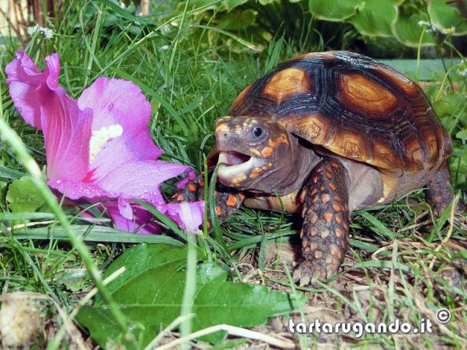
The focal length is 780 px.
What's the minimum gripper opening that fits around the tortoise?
9.7 centimetres
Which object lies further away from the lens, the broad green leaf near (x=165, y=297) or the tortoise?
the tortoise
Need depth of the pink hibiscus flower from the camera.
28.6 centimetres
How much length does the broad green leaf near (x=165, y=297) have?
7.6 centimetres
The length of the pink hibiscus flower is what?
8.9 centimetres
